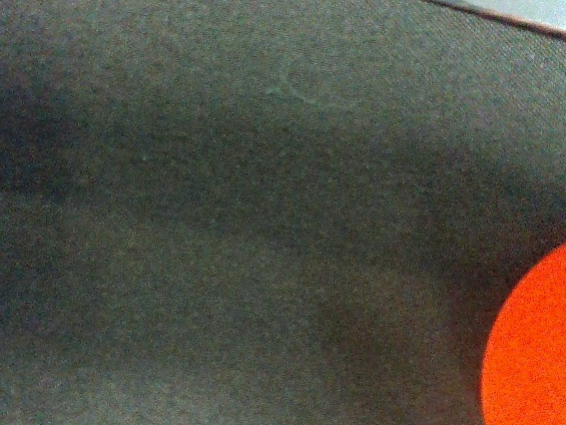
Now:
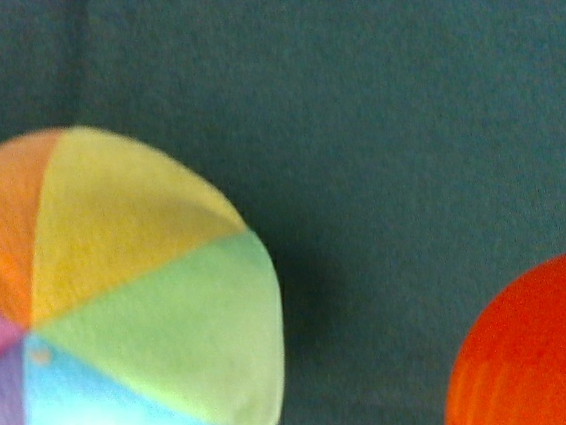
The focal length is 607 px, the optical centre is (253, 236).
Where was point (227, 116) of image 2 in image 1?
out of view
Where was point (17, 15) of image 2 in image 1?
out of view
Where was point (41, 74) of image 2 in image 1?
out of view
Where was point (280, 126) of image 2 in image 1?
out of view
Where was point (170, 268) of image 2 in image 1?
out of view
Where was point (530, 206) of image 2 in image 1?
out of view
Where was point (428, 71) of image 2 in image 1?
out of view
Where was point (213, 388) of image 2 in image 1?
out of view
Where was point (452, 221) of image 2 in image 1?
out of view
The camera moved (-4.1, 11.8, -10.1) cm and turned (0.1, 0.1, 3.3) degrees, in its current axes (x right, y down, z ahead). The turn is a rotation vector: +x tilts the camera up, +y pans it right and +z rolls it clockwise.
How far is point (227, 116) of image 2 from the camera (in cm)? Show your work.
Match in image 1: out of view, so can't triangulate
Depth by eye ≈ 21.5 cm
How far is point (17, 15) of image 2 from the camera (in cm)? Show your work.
Match in image 1: out of view, so can't triangulate
Depth by eye ≈ 21.6 cm
